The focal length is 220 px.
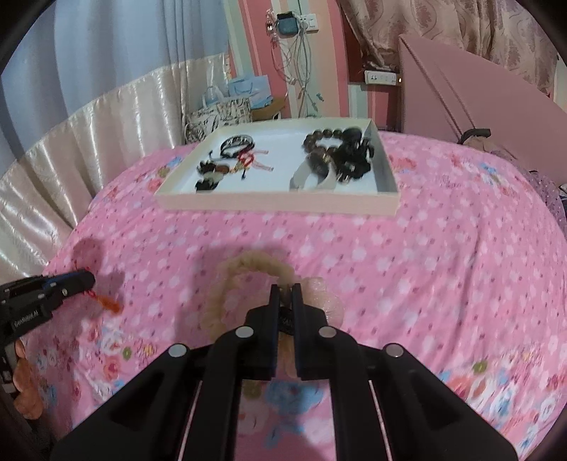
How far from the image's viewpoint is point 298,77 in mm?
825

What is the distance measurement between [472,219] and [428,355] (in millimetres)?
180

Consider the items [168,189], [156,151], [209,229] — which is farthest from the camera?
[156,151]

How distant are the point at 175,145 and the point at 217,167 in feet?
1.166

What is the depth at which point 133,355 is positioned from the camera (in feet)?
0.497

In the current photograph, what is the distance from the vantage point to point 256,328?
83mm

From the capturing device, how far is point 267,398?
0.125 meters

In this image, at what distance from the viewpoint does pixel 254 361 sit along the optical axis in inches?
2.59

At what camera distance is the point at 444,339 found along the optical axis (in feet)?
0.418

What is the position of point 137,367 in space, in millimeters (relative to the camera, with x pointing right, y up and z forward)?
(-139, -127, 142)

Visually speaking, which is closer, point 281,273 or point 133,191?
point 281,273

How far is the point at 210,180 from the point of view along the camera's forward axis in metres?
0.309

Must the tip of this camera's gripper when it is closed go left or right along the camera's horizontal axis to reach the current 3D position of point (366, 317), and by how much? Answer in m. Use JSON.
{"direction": "right", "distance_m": 0.066}

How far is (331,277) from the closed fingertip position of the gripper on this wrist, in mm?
75

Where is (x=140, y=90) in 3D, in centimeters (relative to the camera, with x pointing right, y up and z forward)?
(-41.4, 40.8, 42.5)

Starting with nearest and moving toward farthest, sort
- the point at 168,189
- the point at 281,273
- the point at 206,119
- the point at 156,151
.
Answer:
1. the point at 281,273
2. the point at 168,189
3. the point at 156,151
4. the point at 206,119

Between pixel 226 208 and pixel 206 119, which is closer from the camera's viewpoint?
pixel 226 208

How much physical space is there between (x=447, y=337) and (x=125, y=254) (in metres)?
0.386

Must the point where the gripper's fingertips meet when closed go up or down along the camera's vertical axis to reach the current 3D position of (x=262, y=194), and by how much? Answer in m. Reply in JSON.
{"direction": "up", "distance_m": 0.080}

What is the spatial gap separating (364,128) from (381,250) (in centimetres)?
27.9

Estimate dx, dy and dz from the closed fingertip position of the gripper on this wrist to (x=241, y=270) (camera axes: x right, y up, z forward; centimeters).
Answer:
(-2.7, 1.4, 0.3)

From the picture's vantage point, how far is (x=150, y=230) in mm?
281

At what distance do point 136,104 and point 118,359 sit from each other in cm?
63.9

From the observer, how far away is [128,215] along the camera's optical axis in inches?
12.14

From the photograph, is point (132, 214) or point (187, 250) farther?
point (132, 214)

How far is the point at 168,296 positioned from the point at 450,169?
0.423 meters

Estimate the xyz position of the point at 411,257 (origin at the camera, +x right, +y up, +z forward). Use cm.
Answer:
(12.5, -2.4, 18.9)
